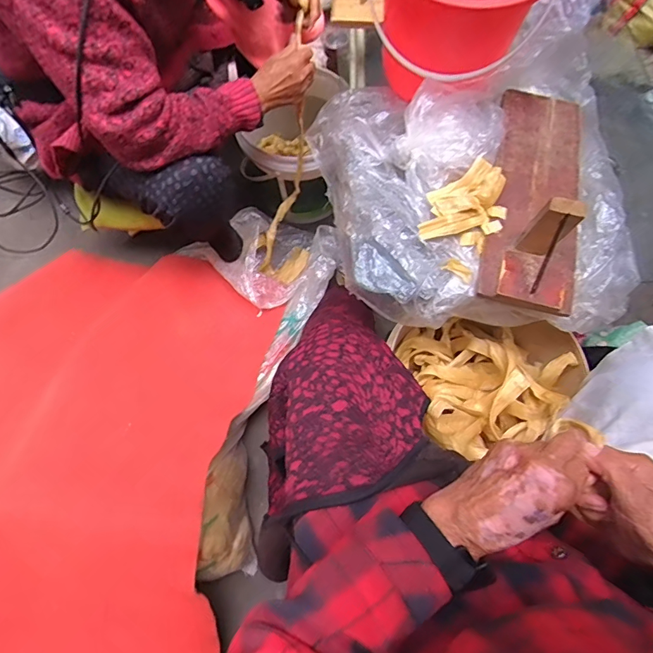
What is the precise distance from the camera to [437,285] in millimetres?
577

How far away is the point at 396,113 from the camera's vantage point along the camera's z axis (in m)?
0.642

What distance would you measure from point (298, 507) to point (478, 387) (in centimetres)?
38.0

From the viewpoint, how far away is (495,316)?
599mm

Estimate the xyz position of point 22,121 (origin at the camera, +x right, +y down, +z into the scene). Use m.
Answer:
(-0.517, -0.349, 0.757)

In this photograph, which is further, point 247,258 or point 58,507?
point 247,258

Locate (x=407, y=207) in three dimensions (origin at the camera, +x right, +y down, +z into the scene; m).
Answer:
(0.110, -0.161, 0.601)

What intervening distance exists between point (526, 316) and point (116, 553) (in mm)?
741

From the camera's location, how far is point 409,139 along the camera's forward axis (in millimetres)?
582

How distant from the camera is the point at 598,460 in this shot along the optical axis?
36.6 centimetres

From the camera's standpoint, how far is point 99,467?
766 millimetres

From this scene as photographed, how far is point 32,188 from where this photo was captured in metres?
0.911

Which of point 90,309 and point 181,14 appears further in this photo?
point 90,309

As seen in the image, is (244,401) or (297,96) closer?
(297,96)

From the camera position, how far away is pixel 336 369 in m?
0.510

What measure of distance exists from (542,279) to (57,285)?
102.8cm

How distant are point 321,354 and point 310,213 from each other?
2.157 ft

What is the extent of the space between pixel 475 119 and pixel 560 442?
0.478 meters

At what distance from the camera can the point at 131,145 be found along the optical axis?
0.631m

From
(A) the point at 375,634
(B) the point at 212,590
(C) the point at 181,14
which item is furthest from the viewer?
(B) the point at 212,590

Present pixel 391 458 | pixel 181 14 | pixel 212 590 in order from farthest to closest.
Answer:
pixel 212 590, pixel 181 14, pixel 391 458

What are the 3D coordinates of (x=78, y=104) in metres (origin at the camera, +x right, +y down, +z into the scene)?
(-0.340, -0.305, 0.610)
